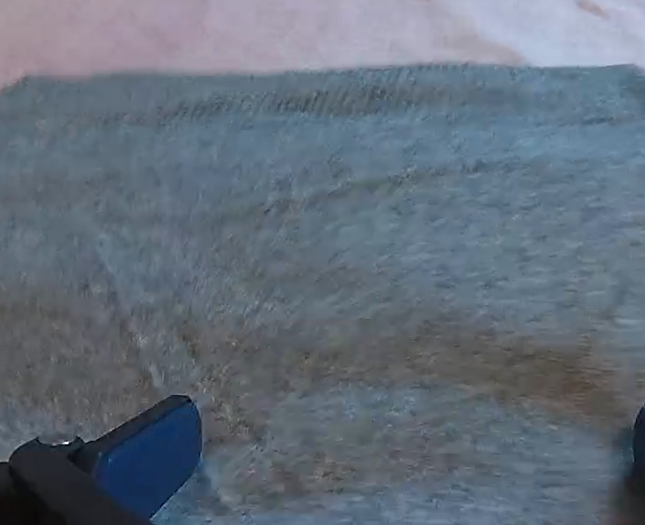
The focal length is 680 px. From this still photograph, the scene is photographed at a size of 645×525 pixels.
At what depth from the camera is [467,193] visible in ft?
0.704

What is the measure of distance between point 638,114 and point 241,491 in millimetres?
200

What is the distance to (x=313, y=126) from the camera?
27.6cm

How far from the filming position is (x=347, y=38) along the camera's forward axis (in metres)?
0.382

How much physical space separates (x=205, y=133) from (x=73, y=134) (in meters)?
0.080

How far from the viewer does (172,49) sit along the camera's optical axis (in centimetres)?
41.9

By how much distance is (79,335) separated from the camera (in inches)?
8.00

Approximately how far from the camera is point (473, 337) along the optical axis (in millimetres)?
172

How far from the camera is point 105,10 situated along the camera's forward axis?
0.522 meters

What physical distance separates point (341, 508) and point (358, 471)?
0.034 ft

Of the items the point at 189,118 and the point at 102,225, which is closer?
the point at 102,225

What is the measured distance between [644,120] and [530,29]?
0.453 ft

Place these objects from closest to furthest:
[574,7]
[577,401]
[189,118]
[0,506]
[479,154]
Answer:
[0,506] → [577,401] → [479,154] → [189,118] → [574,7]

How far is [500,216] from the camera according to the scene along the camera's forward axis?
20.3cm

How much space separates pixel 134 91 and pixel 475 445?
0.282m

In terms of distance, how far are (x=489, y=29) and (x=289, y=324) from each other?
0.802ft

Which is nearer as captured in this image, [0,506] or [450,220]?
[0,506]

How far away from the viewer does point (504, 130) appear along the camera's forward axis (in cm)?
24.6

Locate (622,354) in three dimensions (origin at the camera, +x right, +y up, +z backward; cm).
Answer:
(7.4, -2.3, -15.6)

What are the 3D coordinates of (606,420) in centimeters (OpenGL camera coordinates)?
(6.5, -3.7, -14.6)

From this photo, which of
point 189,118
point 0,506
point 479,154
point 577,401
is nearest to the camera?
point 0,506

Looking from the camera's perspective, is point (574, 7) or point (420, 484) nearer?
point (420, 484)

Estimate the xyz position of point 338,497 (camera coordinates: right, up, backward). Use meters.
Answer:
(0.003, -0.056, -0.156)
